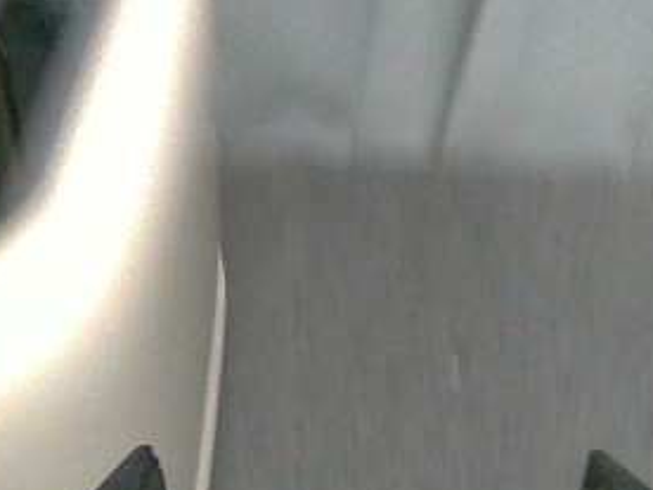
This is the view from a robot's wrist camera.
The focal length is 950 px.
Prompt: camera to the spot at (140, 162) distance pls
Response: Roughly 211 mm.

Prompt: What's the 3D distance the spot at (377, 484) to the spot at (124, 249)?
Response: Roughly 199 mm.

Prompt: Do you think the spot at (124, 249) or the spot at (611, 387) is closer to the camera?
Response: The spot at (124, 249).

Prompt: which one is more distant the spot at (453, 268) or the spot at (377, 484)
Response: The spot at (453, 268).

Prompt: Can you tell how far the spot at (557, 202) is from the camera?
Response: Roughly 520 mm.

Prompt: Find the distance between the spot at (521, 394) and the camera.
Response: Roughly 407 mm.

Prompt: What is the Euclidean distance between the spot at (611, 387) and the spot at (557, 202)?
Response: Roughly 134 mm.

